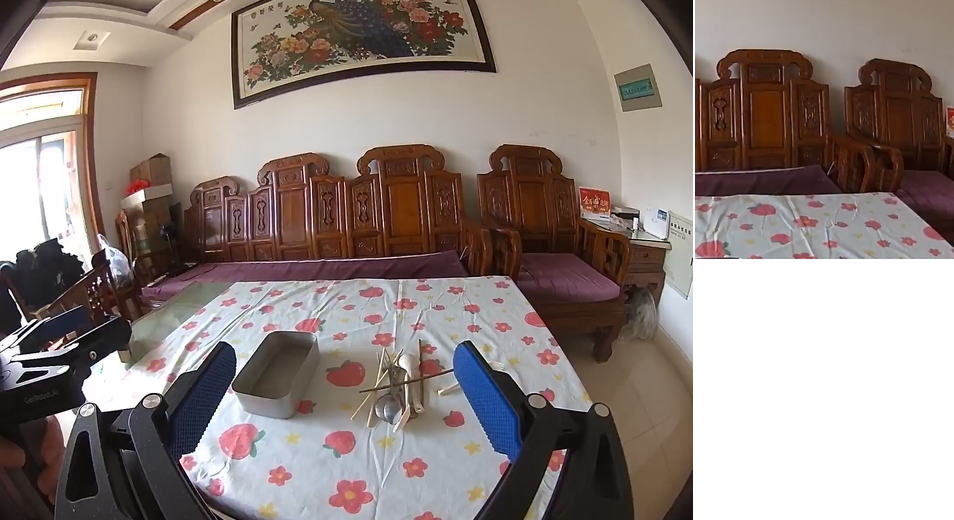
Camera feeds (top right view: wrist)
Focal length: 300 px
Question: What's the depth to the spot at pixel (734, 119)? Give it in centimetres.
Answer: 149.6 cm

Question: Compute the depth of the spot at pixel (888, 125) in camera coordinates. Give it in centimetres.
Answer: 174.6 cm

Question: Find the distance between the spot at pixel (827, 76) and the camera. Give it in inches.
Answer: 67.0 in

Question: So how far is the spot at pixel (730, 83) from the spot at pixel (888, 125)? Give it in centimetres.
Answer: 92.2 cm

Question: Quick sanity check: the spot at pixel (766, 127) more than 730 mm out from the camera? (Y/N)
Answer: Y

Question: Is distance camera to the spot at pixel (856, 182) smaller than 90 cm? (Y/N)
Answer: N

